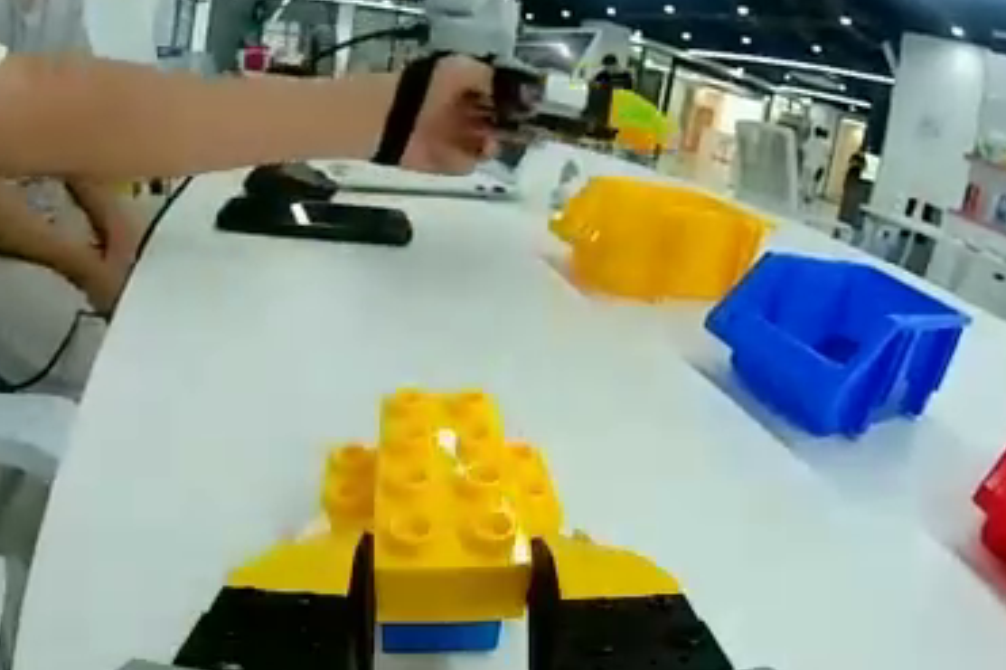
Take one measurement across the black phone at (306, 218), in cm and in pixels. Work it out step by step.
Actual span ≈ 16.9 cm
Endpoints: (219, 211), (411, 228)
Span in the image = √((411 - 219)² + (228 - 211)²) = 193 px
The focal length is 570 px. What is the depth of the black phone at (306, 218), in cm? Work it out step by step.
Depth = focal length · actual span / span in the image = 570 · 16.9 / 193 = 49.9 cm
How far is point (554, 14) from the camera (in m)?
5.264
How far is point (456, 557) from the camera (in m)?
0.101
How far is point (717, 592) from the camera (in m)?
0.162
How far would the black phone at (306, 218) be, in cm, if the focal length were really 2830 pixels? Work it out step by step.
Depth = focal length · actual span / span in the image = 2830 · 16.9 / 193 = 247.8 cm
